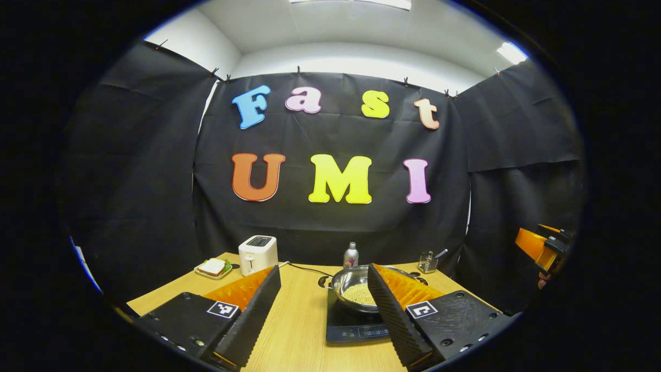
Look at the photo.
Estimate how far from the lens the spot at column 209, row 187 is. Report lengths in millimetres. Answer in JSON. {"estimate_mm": 850}
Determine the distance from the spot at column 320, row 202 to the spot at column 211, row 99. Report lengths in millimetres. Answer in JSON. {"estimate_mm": 1153}
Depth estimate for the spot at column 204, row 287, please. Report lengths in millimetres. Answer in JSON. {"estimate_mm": 400}
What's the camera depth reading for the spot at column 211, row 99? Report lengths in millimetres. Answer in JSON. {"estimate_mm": 905}
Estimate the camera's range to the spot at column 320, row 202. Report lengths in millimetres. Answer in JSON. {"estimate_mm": 933}
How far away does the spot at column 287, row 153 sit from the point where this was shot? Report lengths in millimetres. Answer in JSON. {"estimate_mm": 943}
